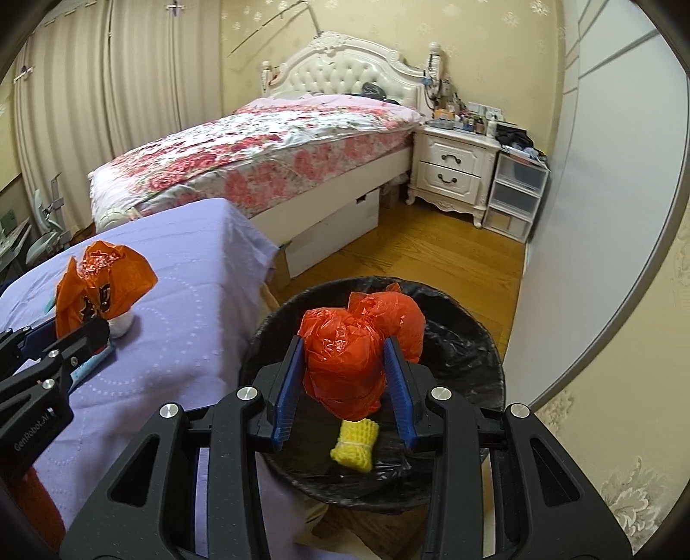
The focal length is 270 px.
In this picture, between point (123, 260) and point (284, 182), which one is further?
point (284, 182)

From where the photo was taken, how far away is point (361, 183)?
4.100 ft

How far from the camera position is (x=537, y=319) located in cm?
63.4

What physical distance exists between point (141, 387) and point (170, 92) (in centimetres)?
313.9

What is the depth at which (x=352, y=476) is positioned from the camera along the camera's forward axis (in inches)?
9.33

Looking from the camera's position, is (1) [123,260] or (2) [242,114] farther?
(2) [242,114]

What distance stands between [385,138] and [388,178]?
10.49 inches

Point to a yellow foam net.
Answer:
[356, 444]

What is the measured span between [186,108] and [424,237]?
2803mm

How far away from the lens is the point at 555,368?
1.173ft

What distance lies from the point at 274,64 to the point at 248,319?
300.0 cm

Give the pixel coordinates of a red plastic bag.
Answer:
(345, 358)

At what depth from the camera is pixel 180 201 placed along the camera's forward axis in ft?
1.869

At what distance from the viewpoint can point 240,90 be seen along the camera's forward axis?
2.490m

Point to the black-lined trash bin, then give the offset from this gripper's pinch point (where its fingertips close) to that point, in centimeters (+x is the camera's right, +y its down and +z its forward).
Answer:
(457, 345), offset (13.0, 4.2, 15.8)

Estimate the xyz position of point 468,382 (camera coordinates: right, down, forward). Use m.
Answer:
(0.139, 0.118, 0.262)

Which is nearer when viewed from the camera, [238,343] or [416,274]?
[238,343]

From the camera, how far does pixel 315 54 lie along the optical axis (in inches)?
69.23

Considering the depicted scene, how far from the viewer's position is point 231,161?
0.666m

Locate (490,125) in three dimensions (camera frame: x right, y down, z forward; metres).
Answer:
(0.915, -0.967, 1.300)
